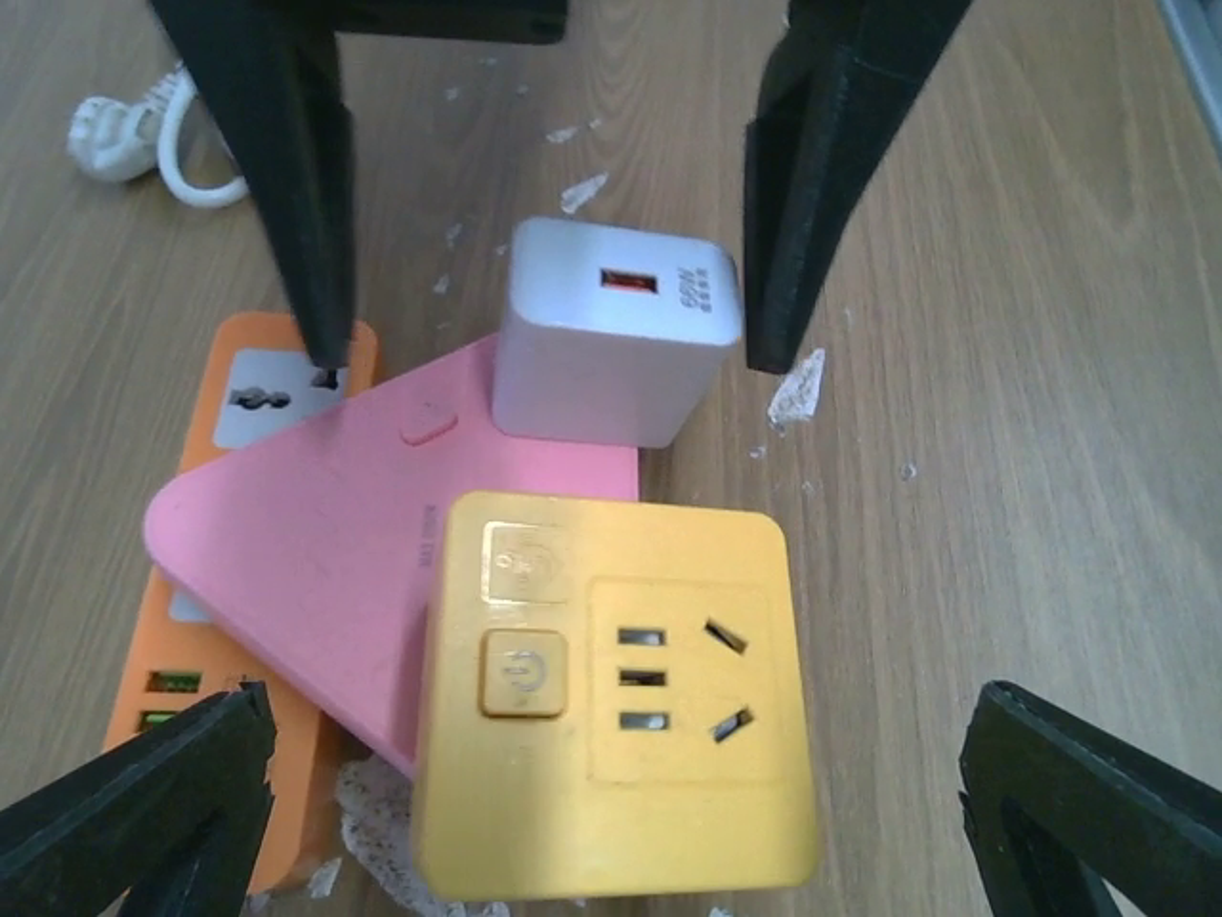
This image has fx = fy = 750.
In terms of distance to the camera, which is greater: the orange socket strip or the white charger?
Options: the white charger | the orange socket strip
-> the orange socket strip
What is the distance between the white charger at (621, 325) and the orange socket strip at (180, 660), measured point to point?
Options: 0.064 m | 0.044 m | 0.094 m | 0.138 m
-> 0.138 m
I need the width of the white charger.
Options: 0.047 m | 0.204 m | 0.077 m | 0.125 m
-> 0.047 m
